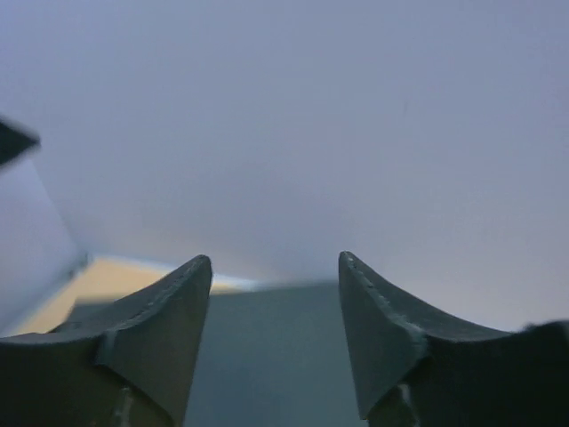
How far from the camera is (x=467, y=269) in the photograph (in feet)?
1.517

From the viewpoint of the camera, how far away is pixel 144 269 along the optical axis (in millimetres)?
708

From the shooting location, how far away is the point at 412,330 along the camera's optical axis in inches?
2.70

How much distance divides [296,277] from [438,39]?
39.3cm

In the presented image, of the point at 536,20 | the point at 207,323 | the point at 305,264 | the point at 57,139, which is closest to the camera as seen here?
the point at 536,20

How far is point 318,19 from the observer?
37.1 cm

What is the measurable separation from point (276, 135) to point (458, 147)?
218mm

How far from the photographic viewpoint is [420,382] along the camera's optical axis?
6.1cm

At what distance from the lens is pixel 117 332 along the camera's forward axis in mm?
69

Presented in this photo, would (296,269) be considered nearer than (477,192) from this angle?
No

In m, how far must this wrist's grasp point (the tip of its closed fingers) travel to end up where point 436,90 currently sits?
0.310

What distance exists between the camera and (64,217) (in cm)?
71.6

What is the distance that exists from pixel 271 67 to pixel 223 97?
81 mm

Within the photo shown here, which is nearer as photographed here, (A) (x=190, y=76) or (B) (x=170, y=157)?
(A) (x=190, y=76)

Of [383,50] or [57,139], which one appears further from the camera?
[57,139]

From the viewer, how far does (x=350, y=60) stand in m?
0.381

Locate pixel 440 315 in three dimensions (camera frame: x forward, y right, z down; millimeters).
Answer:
(83, 37, 24)

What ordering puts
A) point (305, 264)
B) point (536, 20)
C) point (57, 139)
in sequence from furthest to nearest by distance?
1. point (57, 139)
2. point (305, 264)
3. point (536, 20)

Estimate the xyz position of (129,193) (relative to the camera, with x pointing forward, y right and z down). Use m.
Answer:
(0.632, -0.283, -0.041)

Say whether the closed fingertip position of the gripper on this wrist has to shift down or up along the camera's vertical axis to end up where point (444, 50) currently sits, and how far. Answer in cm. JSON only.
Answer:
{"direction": "up", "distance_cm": 18.3}

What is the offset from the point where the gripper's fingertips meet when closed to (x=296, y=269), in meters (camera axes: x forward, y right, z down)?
(0.429, 0.022, 0.069)

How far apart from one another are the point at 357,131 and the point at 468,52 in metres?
0.135

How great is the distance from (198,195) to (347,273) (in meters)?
0.471

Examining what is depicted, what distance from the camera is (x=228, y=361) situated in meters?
0.460

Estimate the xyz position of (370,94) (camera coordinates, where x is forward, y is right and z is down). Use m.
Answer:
(0.393, 0.094, -0.136)

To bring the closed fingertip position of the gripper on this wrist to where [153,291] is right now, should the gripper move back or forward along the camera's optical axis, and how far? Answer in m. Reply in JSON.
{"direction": "back", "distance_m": 0.049}

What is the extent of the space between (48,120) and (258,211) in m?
0.407
